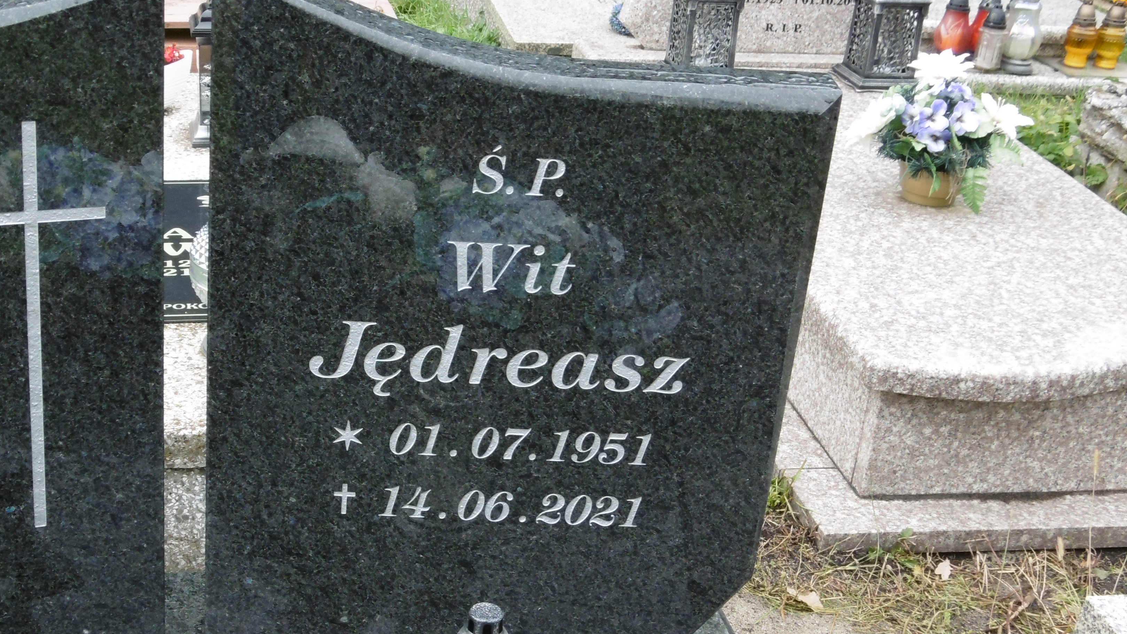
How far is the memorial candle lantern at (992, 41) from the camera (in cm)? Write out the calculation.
Opposite edges: (999, 3), (985, 71)
Physical span ≈ 21.1 cm
Apparent span = √((999 − 985)² + (71 − 3)²) = 69 px
Focal length ≈ 1760 px
Depth = focal length × physical span ÷ apparent span = 1760 × 21.1 ÷ 69 = 538.2 cm
